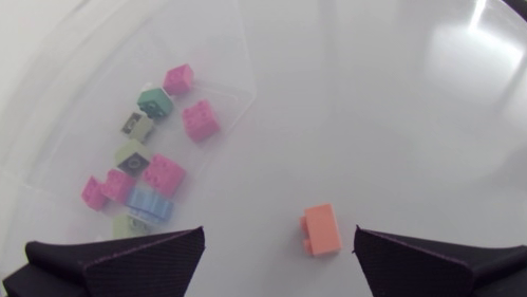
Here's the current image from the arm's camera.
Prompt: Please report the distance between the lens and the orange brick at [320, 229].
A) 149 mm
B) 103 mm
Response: A

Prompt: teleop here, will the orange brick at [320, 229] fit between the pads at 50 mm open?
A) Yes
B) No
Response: A

